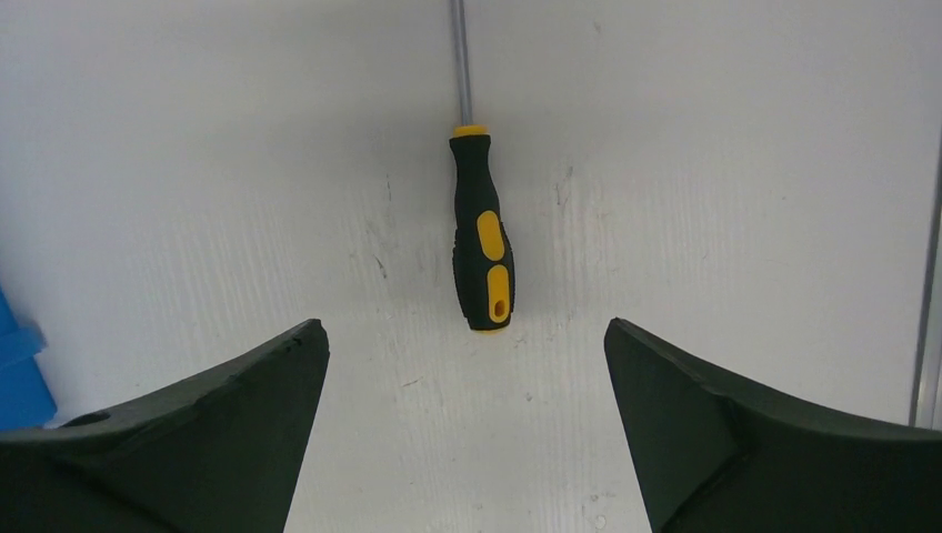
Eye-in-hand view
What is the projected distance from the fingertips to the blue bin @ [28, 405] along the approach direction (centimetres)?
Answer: 2.8 cm
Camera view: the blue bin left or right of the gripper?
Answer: left
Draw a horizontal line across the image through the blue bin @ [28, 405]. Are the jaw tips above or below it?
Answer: above
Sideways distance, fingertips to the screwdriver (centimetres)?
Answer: right: 0.6 cm
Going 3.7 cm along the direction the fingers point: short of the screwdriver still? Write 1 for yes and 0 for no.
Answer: 1
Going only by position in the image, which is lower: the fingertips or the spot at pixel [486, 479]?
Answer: the spot at pixel [486, 479]
